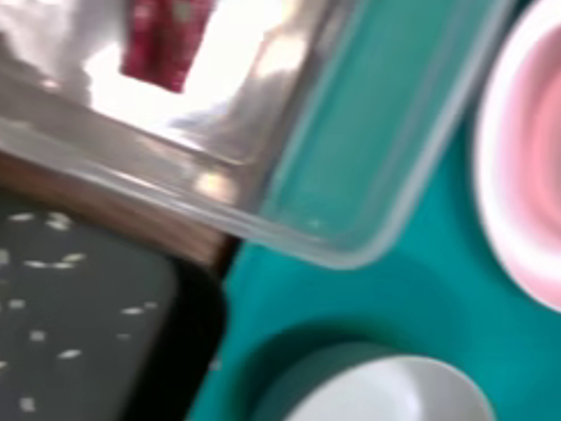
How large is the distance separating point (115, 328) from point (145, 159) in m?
0.073

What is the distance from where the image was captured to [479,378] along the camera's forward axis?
397 millimetres

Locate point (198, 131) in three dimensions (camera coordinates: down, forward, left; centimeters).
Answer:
(-3.3, 30.7, 3.4)

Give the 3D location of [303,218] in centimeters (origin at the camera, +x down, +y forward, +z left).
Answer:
(0.3, 30.0, -0.9)

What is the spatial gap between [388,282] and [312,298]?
0.040 m

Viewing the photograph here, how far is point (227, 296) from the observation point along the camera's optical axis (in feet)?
1.001

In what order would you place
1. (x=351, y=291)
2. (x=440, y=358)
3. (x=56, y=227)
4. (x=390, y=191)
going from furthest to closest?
(x=440, y=358) > (x=351, y=291) > (x=56, y=227) > (x=390, y=191)

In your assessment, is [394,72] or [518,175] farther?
[518,175]

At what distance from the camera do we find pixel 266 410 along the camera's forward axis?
1.118 feet

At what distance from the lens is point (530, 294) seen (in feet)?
1.208

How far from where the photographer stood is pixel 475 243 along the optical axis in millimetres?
375

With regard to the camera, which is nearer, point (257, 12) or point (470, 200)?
point (257, 12)

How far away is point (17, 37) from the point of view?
246mm

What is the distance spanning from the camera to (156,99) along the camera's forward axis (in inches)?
11.72

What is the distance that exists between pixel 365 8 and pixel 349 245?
0.127 meters

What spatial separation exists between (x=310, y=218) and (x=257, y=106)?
0.056m

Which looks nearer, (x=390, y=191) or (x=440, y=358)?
(x=390, y=191)

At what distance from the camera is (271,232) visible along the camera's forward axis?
0.731ft

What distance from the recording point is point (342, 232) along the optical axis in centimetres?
24.0

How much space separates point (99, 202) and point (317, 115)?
0.098 metres

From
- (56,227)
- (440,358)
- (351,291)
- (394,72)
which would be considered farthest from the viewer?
(440,358)

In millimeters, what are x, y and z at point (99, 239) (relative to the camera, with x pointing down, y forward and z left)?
(11, 305, 74)

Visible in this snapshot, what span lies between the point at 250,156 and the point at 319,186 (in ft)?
0.116
